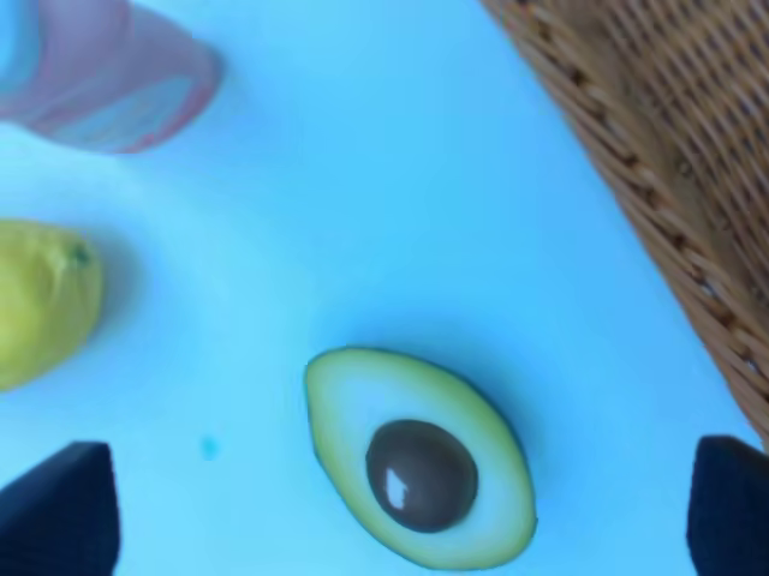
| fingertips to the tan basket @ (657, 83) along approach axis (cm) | 15.3 |
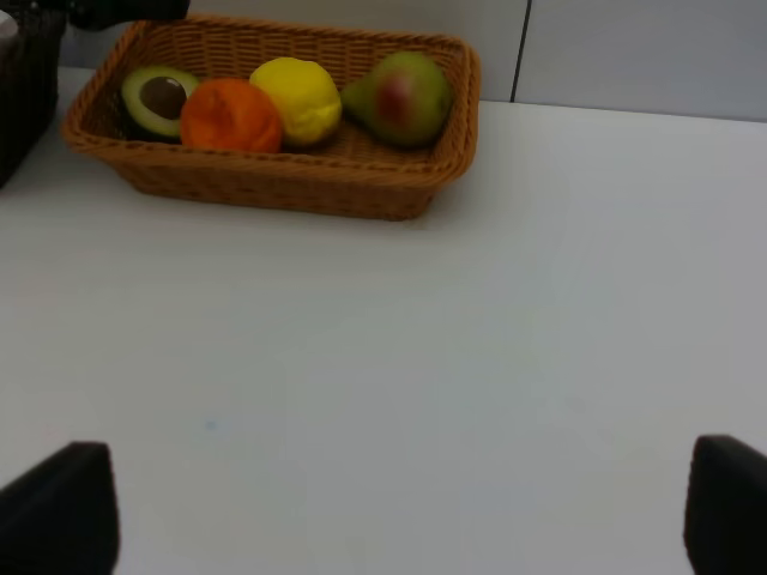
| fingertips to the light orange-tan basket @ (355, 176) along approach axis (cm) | 36.6 |
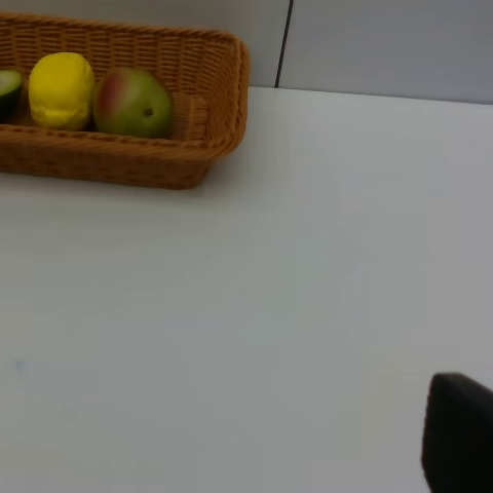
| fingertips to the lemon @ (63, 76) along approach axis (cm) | 43.6 |
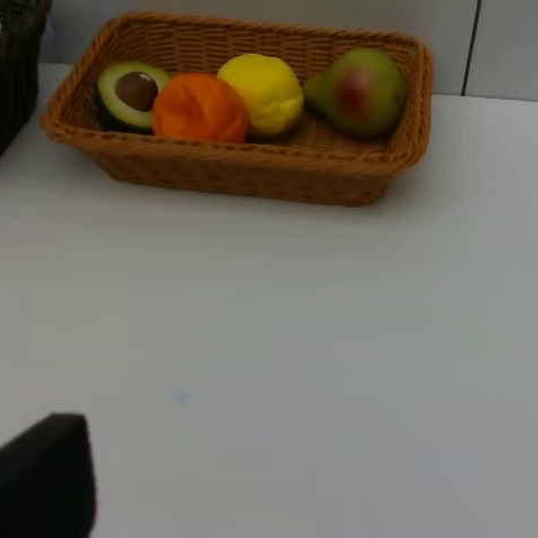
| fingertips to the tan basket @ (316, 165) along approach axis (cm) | 36.6 |
